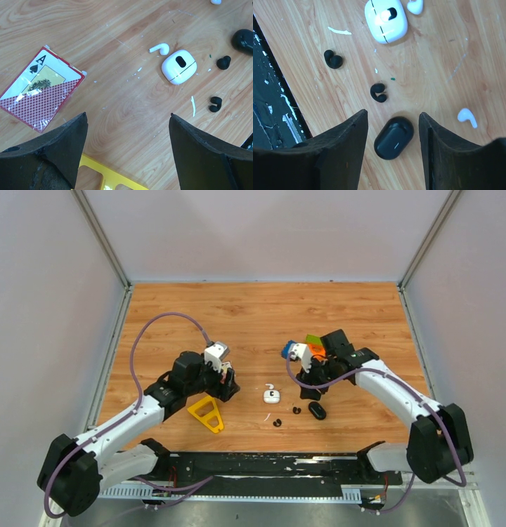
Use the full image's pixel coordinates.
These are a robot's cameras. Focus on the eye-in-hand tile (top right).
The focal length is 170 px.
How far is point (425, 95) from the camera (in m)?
0.225
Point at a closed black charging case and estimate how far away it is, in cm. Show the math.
Position in the image: (393, 137)
Edge pixels: (379, 156), (408, 119)
Size in the image = sqrt((408 - 379)^2 + (156 - 119)^2) = 47 px
Actual size ≈ 6.4 cm
Distance from the camera = focal length * actual size / size in the image = 170 * 6.4 / 47 = 23.1 cm
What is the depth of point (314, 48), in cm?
23.5
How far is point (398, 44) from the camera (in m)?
0.217
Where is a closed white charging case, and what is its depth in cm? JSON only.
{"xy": [386, 20], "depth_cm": 19.0}
